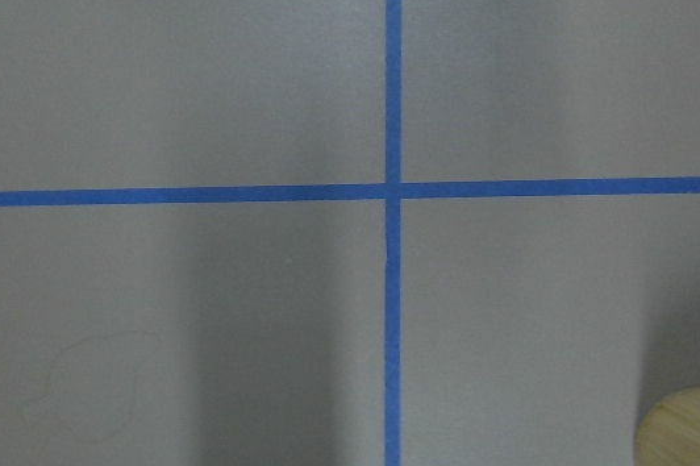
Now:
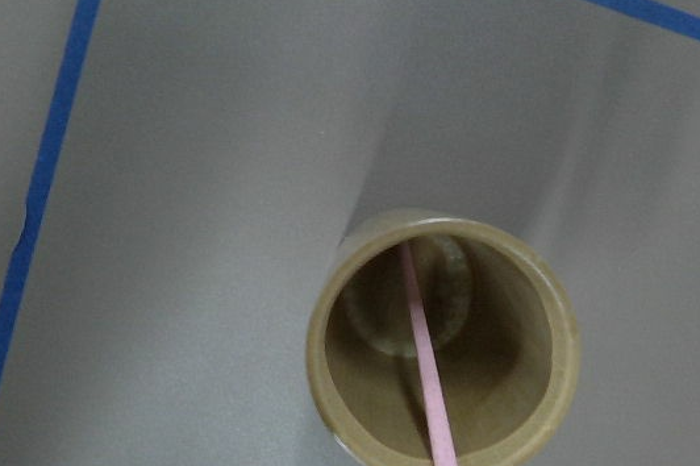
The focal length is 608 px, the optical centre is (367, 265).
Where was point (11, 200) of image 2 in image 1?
out of view
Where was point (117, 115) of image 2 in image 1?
[436, 390]
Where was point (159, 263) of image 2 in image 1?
out of view
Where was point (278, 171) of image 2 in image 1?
[569, 394]
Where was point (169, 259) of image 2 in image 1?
out of view
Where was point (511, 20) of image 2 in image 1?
out of view
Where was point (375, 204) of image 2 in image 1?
[653, 396]
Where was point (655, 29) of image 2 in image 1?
out of view
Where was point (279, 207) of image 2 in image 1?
[579, 421]
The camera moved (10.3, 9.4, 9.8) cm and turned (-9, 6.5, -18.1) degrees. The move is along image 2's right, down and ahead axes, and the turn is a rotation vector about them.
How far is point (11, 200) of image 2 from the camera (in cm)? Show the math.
Match in image 1: out of view, so can't triangulate
Depth ~ 29.7 cm
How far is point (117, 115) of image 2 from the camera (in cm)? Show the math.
Match in image 1: (436, 390)
Lens distortion: small
Corrected for the turn = (436, 390) rotated by (9, -6.5, 18.1) degrees = (341, 298)
Shift in x = 341 - 117 = 224 px
Pixels from centre = 341 - 367 = -26 px
Depth = (focal length * move right - pixels from centre * move ahead) / shift = (608 * 10.3 - (-26) * 9.8) / 224 = (6262.4 - (-254.8)) / 224 = 6517.2 / 224 = 29.1 cm
